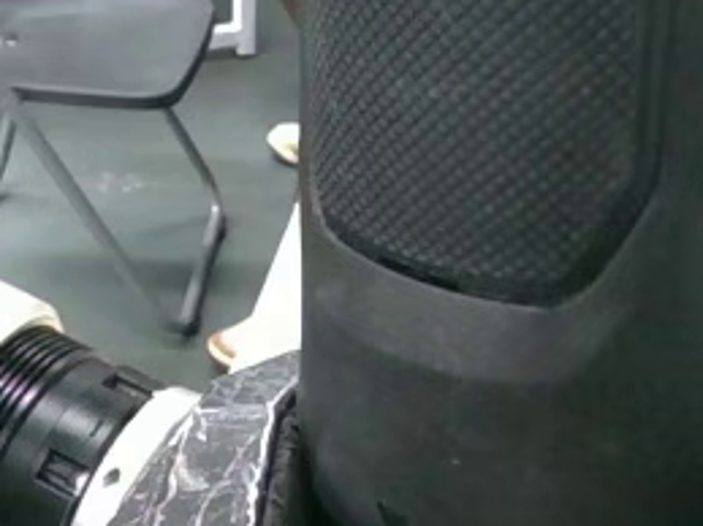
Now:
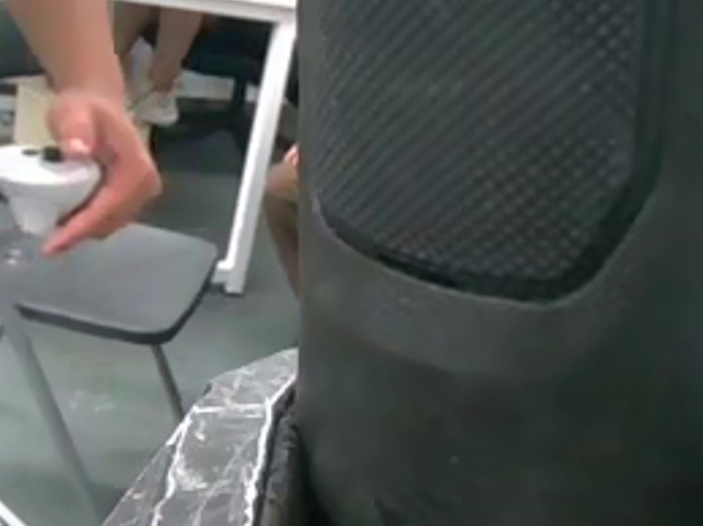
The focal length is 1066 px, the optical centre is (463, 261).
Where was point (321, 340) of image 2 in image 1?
on the gripper
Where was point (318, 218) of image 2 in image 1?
on the gripper
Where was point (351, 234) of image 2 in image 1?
on the gripper
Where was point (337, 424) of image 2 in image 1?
on the gripper
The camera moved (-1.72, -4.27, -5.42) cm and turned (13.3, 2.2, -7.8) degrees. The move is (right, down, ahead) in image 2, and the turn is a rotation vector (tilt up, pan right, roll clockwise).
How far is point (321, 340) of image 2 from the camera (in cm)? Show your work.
Same point in image 1: it moves with the camera, so can't triangulate
Depth ~ 7.4 cm
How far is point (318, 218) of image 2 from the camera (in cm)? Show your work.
Same point in image 1: it moves with the camera, so can't triangulate
Depth ~ 7.1 cm
